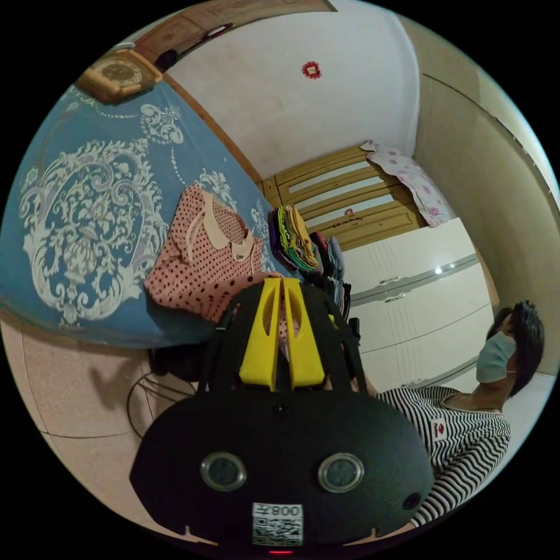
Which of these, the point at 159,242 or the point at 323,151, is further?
the point at 323,151

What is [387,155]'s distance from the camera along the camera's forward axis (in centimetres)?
203.5

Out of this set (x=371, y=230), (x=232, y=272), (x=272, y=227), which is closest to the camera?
(x=232, y=272)

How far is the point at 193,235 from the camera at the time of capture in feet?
1.559

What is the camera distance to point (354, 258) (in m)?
1.968

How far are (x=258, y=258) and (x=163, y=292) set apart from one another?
23.09 inches

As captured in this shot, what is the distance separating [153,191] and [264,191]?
116.01 inches

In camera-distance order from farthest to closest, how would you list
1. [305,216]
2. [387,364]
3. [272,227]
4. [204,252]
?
[305,216]
[387,364]
[272,227]
[204,252]

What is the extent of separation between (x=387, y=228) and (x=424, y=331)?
1430 mm

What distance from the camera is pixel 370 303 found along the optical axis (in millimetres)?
1782

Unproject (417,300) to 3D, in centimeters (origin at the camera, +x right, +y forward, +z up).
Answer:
(160.1, 154.5, -18.9)

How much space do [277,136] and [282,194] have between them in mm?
1085

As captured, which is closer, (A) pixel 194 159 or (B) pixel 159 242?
(B) pixel 159 242

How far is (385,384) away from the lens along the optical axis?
58.94 inches

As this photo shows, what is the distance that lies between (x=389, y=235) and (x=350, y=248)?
601 millimetres

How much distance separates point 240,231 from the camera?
0.790 meters

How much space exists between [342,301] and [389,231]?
4.426 ft

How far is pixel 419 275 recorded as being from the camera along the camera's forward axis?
1576 mm

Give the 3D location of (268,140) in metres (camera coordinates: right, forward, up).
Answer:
(-0.261, 2.185, 2.491)

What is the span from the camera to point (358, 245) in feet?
6.735

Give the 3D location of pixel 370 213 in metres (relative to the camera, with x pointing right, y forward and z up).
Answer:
(1.289, 2.086, 1.043)

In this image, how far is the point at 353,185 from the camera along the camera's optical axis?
2.289 meters

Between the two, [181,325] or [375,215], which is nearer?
[181,325]
